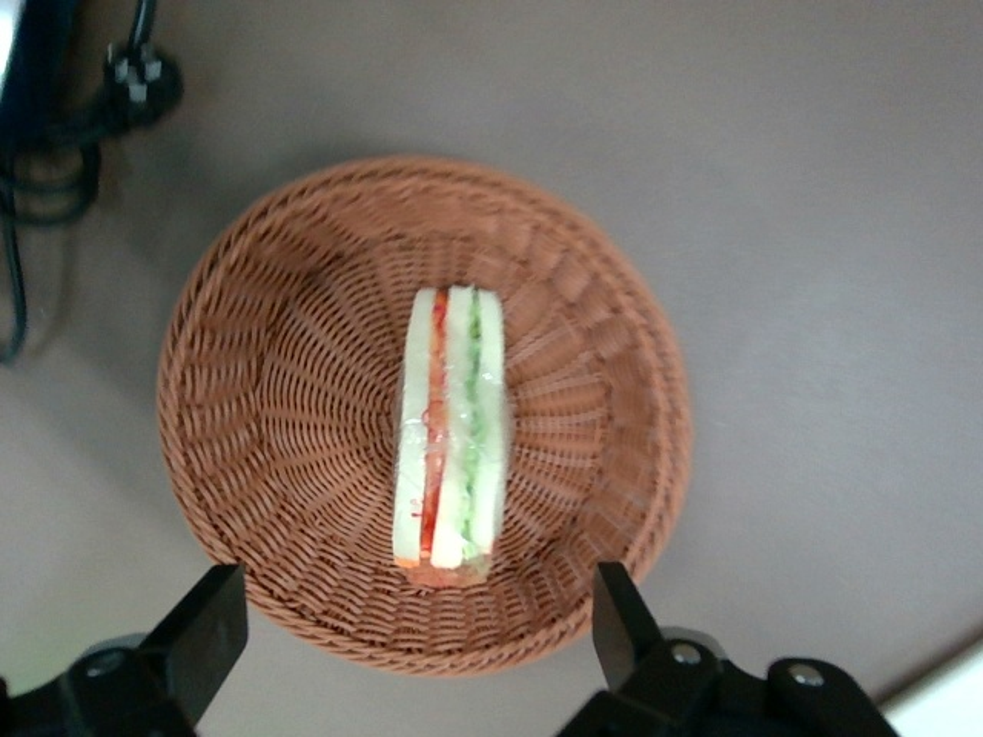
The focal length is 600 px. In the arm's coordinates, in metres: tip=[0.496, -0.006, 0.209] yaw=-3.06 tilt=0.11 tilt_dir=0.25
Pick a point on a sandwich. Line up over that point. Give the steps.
Sandwich: pixel (450, 436)
Spot straight below the gripper: (498, 434)
Error right in the image ≈ -0.022 m
Error up in the image ≈ 0.000 m
Image right, in the arm's axes = (cos(yaw), sin(yaw)) = (cos(-3.06), sin(-3.06)) = (-0.997, -0.082)
Image up, in the arm's axes = (-sin(yaw), cos(yaw)) = (0.082, -0.997)
Move = error right × image right + error up × image up = -0.022 × (-0.997, -0.082) + 0.000 × (0.082, -0.997) = (0.022, 0.002) m
Target = tip + move = (0.496, -0.006) + (0.022, 0.002) = (0.518, -0.004) m
Distance to move = √(0.022² + 0.002²) = 0.022 m
Lined up before moving (within 0.02 m)? 0.022 ≥ 0.02, so no
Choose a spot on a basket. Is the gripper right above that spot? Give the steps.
Basket: pixel (277, 353)
Spot straight below the gripper: (498, 434)
Error right in the image ≈ -0.144 m
Error up in the image ≈ 0.029 m
Image right, in the arm's axes = (cos(yaw), sin(yaw)) = (cos(-3.06), sin(-3.06)) = (-0.997, -0.082)
Image up, in the arm's axes = (-sin(yaw), cos(yaw)) = (0.082, -0.997)
Move = error right × image right + error up × image up = -0.144 × (-0.997, -0.082) + 0.029 × (0.082, -0.997) = (0.146, -0.017) m
Target = tip + move = (0.496, -0.006) + (0.146, -0.017) = (0.642, -0.023) m
Distance to move = √(0.146² + (-0.017)²) = 0.147 m
Lined up (within 0.02 m)? 0.147 ≥ 0.02, so no
